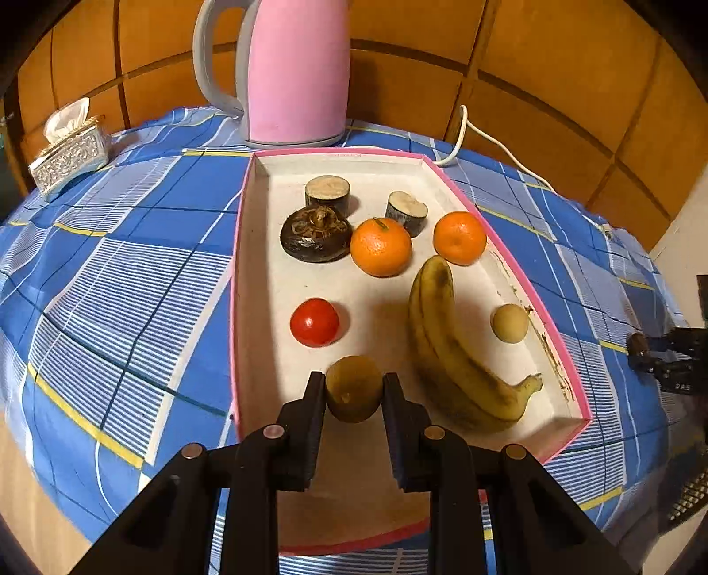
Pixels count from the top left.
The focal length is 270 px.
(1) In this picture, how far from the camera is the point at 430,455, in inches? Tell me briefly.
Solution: The point at 430,455 is at a depth of 2.8 inches.
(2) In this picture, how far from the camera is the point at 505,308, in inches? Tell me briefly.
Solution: The point at 505,308 is at a depth of 6.3 inches.
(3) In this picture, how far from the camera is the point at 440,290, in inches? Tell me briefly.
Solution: The point at 440,290 is at a depth of 5.9 inches.
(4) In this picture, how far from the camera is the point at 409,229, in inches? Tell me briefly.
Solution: The point at 409,229 is at a depth of 8.1 inches.
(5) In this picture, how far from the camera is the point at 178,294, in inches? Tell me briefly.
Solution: The point at 178,294 is at a depth of 6.3 inches.
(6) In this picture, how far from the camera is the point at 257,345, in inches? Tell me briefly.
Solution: The point at 257,345 is at a depth of 5.6 inches.
